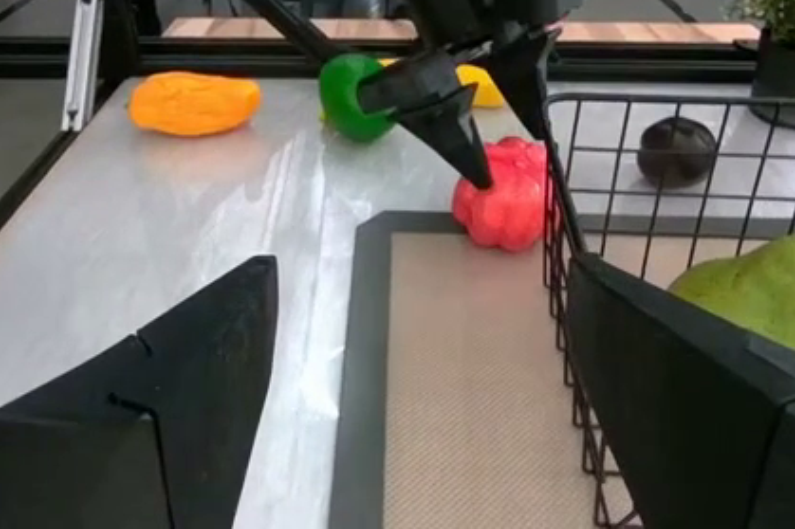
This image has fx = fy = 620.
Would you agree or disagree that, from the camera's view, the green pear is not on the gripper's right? disagree
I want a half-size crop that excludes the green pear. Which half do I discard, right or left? right
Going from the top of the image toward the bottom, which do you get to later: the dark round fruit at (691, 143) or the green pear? the green pear
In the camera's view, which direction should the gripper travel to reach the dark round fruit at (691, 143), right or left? right
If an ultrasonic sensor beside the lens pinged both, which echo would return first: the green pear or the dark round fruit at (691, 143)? the green pear
